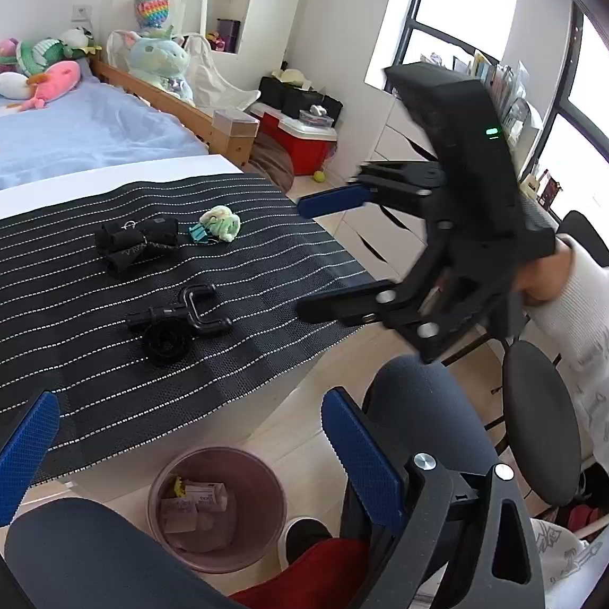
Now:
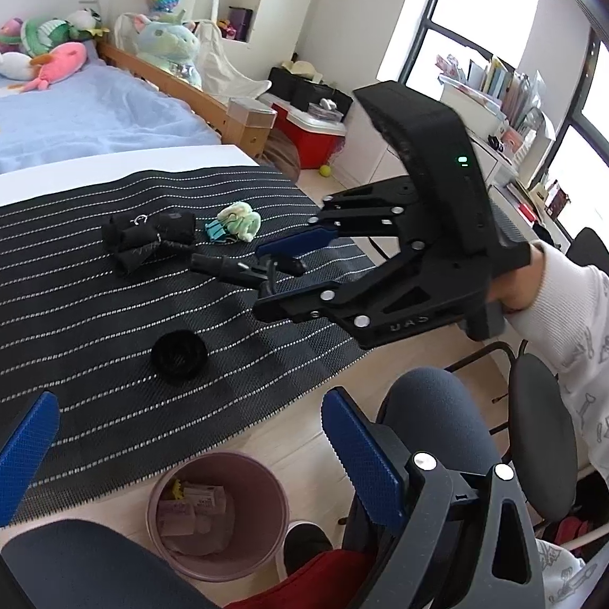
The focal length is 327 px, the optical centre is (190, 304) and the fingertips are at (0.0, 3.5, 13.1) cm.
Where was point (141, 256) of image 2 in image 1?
[130, 257]
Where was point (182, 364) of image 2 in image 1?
[169, 350]
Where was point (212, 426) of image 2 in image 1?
[194, 402]
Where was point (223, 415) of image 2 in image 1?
[203, 392]
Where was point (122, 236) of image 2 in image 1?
[112, 240]
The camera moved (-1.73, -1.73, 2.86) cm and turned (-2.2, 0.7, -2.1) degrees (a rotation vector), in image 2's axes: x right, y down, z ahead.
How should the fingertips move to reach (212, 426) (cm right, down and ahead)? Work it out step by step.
Same point in image 1: (194, 402)
Lens distortion: small
Corrected for the turn = (194, 402) rotated by (2.2, -0.7, 2.1) degrees = (187, 388)
Shift in y = 388 - 426 = -38 px
Pixels from centre = 388 - 304 = 84 px
Depth = (focal length × move down - pixels from centre × move ahead) / shift = (327 × (-1.73) - 84 × 2.86) / (-38) = (-565.71 - 240.24) / (-38) = -805.95 / (-38) = 21.2 cm
Right of the camera ≈ 1.5 cm
Down from the camera ≈ 8.3 cm
Offset = (right, down, depth) - fingertips = (1.5, 8.3, 21.2) - (0.0, 3.5, 13.1) = (1.5, 4.8, 8.1) cm
If I closed now, would that point be between the fingertips? no
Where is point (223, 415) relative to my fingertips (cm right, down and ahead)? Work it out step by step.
Same point in image 1: (203, 392)
Lens distortion: small
Corrected for the turn = (203, 392) rotated by (2.2, -0.7, 2.1) degrees = (196, 379)
Shift in y = 379 - 415 = -36 px
Pixels from centre = 379 - 304 = 75 px
Depth = (focal length × move down - pixels from centre × move ahead) / shift = (327 × (-1.73) - 75 × 2.86) / (-36) = (-565.71 - 214.5) / (-36) = -780.21 / (-36) = 21.7 cm
Right of the camera ≈ 2.3 cm
Down from the camera ≈ 7.7 cm
Offset = (right, down, depth) - fingertips = (2.3, 7.7, 21.7) - (0.0, 3.5, 13.1) = (2.3, 4.2, 8.6) cm
If I closed now, would that point be between the fingertips? no
